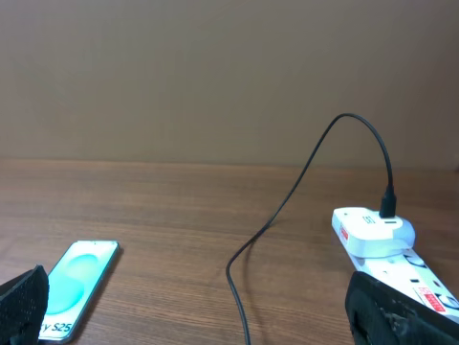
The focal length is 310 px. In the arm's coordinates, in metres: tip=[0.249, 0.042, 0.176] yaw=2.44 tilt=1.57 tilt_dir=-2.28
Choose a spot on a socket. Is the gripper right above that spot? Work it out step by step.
Socket: at (392, 243)
Where the gripper would land: below the image
Error right in the image ≈ 0.196 m
Error up in the image ≈ 0.194 m
Image right, in the arm's axes = (cos(yaw), sin(yaw)) = (cos(2.44), sin(2.44)) = (-0.764, 0.645)
Image up, in the arm's axes = (-sin(yaw), cos(yaw)) = (-0.645, -0.764)
Move = error right × image right + error up × image up = 0.196 × (-0.764, 0.645) + 0.194 × (-0.645, -0.764) = (-0.275, -0.022) m
New position = tip + move = (0.249, 0.042) + (-0.275, -0.022) = (-0.026, 0.020) m
Distance to move = √((-0.275)² + (-0.022)²) = 0.276 m
Lined up (within 0.02 m)? 0.276 ≥ 0.02, so no
